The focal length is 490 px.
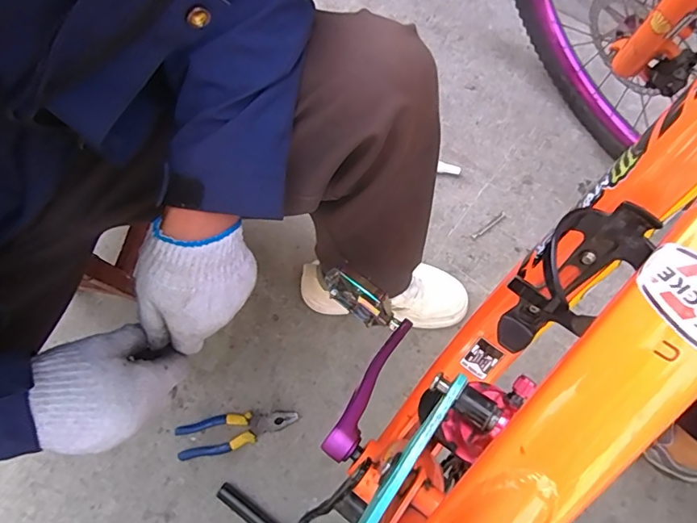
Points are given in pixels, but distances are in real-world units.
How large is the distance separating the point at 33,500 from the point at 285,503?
0.383 meters

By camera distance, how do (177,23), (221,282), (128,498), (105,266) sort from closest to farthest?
(177,23), (221,282), (105,266), (128,498)

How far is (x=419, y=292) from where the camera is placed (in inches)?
30.93

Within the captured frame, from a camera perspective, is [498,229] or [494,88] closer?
[498,229]

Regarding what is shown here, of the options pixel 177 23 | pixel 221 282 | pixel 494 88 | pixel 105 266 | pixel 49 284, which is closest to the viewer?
pixel 177 23

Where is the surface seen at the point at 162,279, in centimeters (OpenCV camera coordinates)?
(-14.9, 1.5, 39.0)

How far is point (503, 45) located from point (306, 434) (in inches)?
34.63

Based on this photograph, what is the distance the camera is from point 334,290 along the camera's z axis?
0.661 metres

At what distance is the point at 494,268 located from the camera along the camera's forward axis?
881 millimetres

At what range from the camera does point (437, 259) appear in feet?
2.942

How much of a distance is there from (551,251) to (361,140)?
17.7cm

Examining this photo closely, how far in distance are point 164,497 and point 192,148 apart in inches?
24.50

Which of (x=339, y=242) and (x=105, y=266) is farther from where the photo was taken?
(x=105, y=266)

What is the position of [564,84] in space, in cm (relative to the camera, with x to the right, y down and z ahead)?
(42.1, -34.6, 94.9)

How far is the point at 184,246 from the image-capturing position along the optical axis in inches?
14.89

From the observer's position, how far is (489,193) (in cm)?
92.6

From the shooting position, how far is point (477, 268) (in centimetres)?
88.3

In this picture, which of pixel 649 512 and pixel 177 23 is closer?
pixel 177 23

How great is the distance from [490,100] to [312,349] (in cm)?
61.3

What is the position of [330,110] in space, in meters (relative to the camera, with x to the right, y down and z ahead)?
(-0.015, -0.121, 0.390)

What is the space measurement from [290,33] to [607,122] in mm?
784

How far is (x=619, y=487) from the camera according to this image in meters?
0.773

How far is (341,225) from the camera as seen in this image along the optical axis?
531mm
